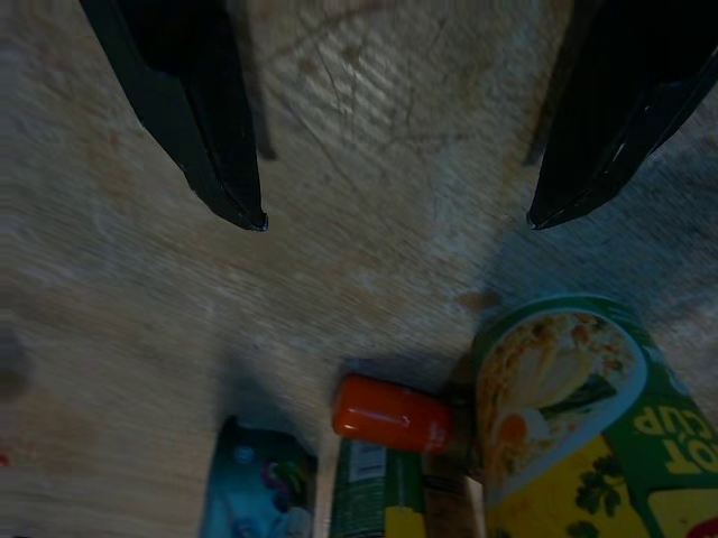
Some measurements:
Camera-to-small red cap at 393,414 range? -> ~20.2 centimeters
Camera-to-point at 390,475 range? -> ~21.2 centimeters
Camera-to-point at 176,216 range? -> ~14.5 centimeters
